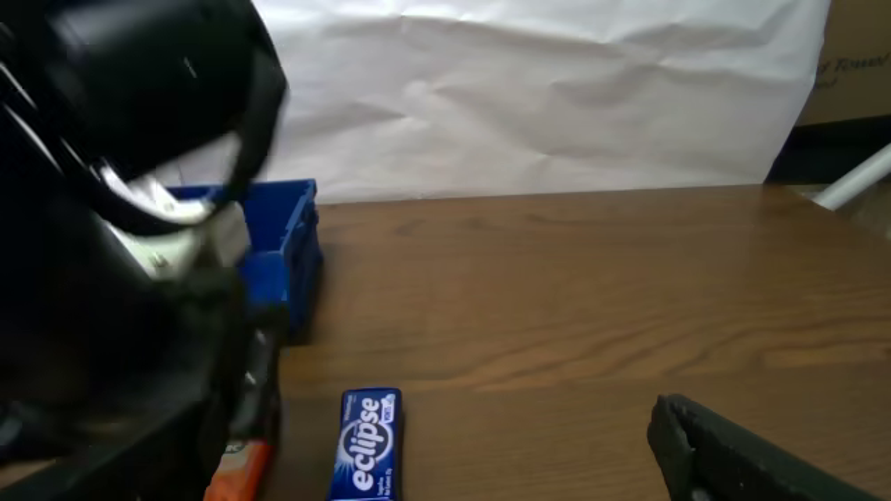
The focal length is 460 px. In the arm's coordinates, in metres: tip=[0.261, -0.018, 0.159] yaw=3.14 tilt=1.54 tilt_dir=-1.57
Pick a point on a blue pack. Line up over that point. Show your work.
Blue pack: at (365, 444)
Spot straight below the gripper: below the image
Offset right in the image ≈ -0.050 m
Offset up in the image ≈ 0.098 m
Image right, in the arm's axes = (cos(yaw), sin(yaw)) = (cos(3.14), sin(3.14)) = (-1.000, 0.002)
Image up, in the arm's axes = (-sin(yaw), cos(yaw)) = (-0.002, -1.000)
Move = offset right × image right + offset up × image up = -0.050 × (-1.000, 0.002) + 0.098 × (-0.002, -1.000) = (0.050, -0.098) m
Target = tip + move = (0.261, -0.018) + (0.050, -0.098) = (0.311, -0.116) m
Distance to move = √(0.050² + (-0.098)²) = 0.110 m
Already lined up (within 0.02 m)? 0.110 ≥ 0.02, so no
